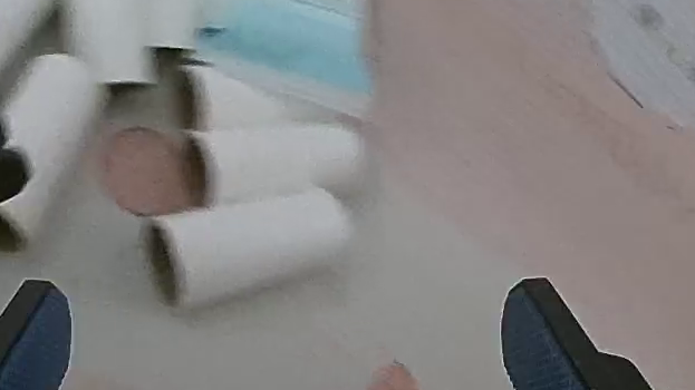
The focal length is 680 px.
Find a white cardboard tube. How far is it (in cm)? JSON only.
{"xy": [218, 253], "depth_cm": 32.3}
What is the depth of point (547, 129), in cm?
49.3
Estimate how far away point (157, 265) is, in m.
0.33
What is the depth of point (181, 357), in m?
0.30
